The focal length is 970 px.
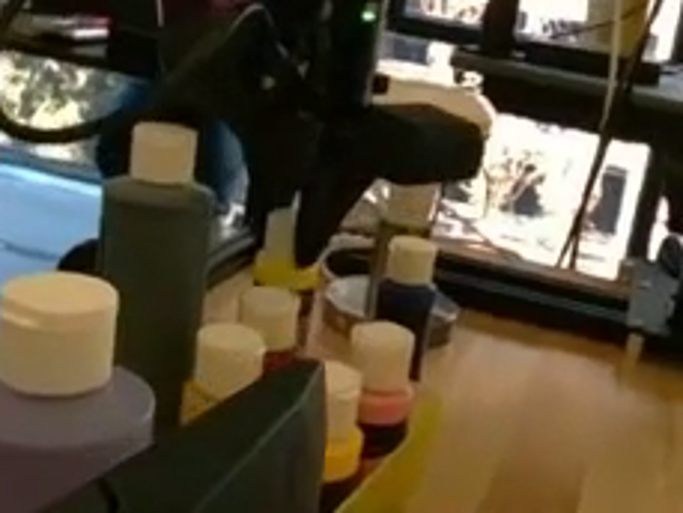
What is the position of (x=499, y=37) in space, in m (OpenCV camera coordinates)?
(0.209, -0.288, 1.246)

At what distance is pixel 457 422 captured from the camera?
0.574 metres

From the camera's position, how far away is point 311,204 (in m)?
0.492

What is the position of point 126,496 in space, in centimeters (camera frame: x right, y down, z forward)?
(-1.6, 1.8, 7.4)

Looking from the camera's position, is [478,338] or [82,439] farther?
[478,338]

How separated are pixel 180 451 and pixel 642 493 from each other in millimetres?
483

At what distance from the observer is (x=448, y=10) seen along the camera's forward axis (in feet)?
9.569

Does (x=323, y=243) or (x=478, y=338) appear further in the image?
(x=478, y=338)

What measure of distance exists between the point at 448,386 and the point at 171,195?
0.262 meters

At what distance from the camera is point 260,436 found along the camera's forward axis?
8.6cm

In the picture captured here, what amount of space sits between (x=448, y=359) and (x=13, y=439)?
0.456 metres

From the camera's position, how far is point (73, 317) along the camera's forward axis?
23.8cm

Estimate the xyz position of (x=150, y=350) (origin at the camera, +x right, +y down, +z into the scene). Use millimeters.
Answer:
(-83, 41, 440)

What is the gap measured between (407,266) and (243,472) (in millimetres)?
479

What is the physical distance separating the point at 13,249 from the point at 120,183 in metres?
2.869

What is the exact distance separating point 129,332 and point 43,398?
20.1 centimetres

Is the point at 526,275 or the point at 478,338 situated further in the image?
the point at 526,275

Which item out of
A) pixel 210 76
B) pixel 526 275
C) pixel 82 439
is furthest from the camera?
pixel 526 275

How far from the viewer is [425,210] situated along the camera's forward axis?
2.189 ft

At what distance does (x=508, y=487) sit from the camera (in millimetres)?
507

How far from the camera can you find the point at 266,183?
0.513 metres

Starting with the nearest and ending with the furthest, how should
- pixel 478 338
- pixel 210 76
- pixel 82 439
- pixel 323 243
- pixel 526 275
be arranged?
pixel 82 439
pixel 210 76
pixel 323 243
pixel 478 338
pixel 526 275

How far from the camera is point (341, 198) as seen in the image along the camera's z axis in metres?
0.489
